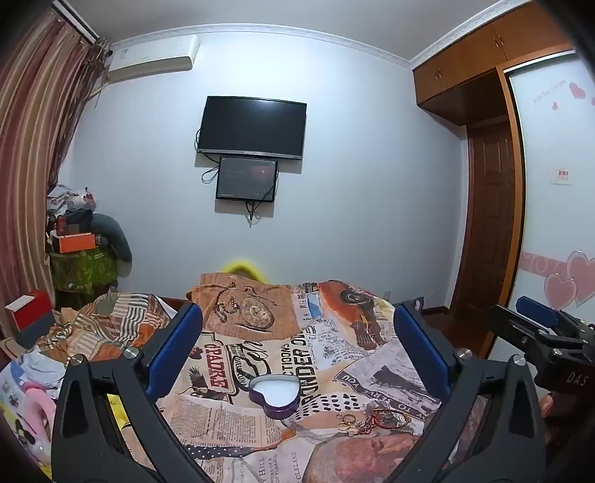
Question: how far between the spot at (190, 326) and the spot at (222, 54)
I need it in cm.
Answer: 207.1 centimeters

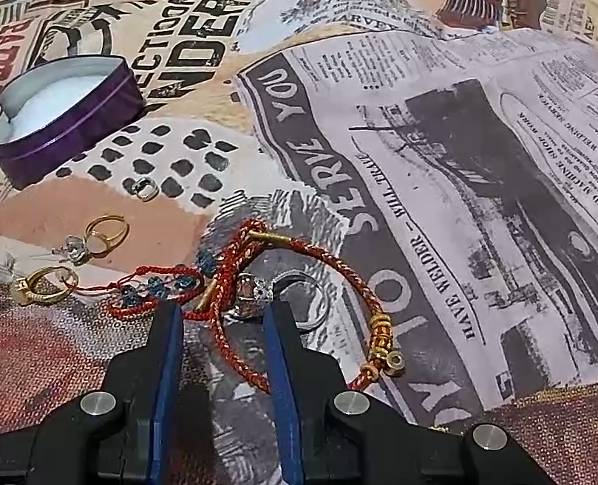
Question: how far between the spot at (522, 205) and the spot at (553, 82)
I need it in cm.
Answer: 13.5 centimeters

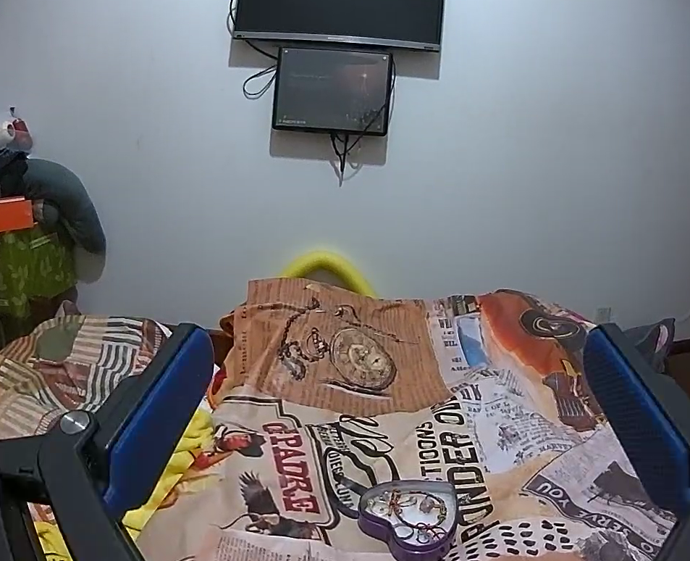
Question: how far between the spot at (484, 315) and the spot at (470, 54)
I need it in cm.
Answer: 101.4 centimeters

